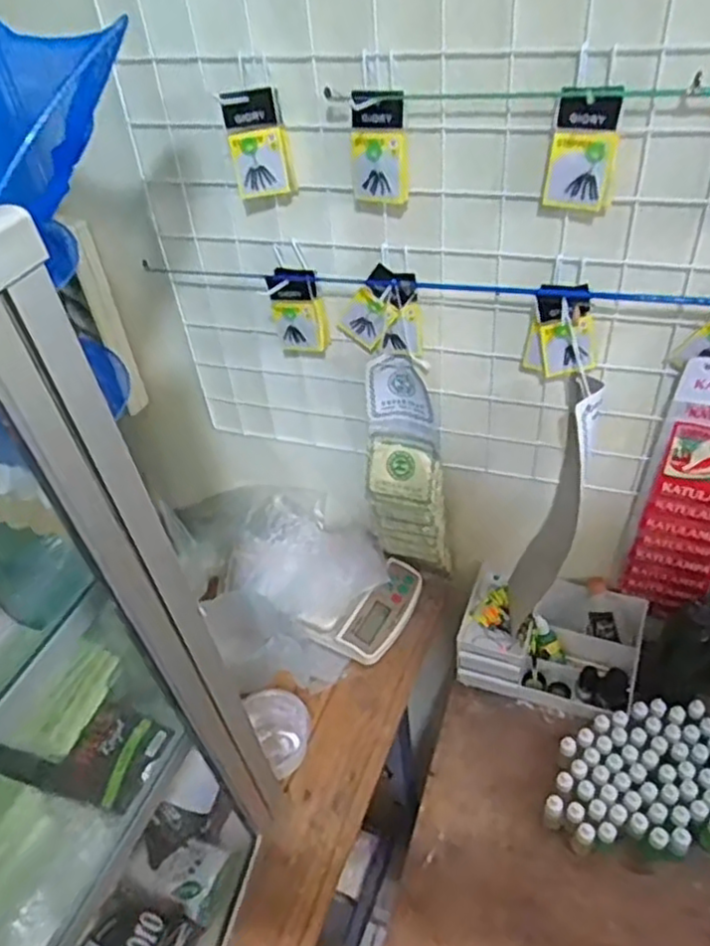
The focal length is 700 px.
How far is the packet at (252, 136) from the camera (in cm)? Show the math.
Endpoints: (247, 89), (269, 198)
Real size ≈ 10.9 cm
Apparent size = sqrt((269 - 247)^2 + (198 - 89)^2) = 111 px
Depth = focal length * real size / apparent size = 700 * 10.9 / 111 = 68.7 cm
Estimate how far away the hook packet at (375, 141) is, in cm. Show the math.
Endpoints: (377, 91), (381, 204)
Real size ≈ 10.5 cm
Apparent size = sqrt((381 - 377)^2 + (204 - 91)^2) = 113 px
Depth = focal length * real size / apparent size = 700 * 10.5 / 113 = 65.0 cm
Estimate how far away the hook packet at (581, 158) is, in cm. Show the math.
Endpoints: (592, 91), (573, 211)
Real size ≈ 10.4 cm
Apparent size = sqrt((592 - 573)^2 + (211 - 91)^2) = 121 px
Depth = focal length * real size / apparent size = 700 * 10.4 / 121 = 60.2 cm
